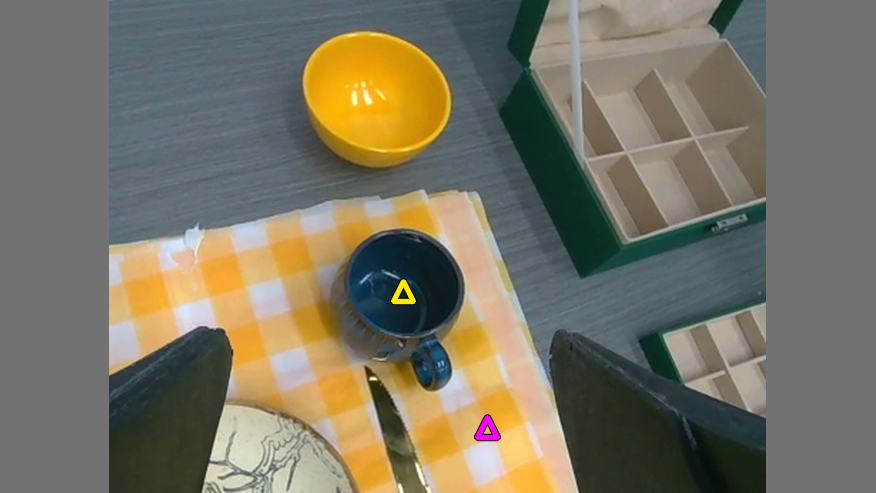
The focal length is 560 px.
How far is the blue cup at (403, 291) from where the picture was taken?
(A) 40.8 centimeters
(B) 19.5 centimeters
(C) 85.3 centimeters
A
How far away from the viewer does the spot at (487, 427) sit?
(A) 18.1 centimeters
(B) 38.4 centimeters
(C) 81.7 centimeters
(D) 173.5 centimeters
B
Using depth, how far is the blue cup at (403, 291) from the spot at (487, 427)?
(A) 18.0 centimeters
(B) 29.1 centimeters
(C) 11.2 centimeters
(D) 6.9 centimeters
C
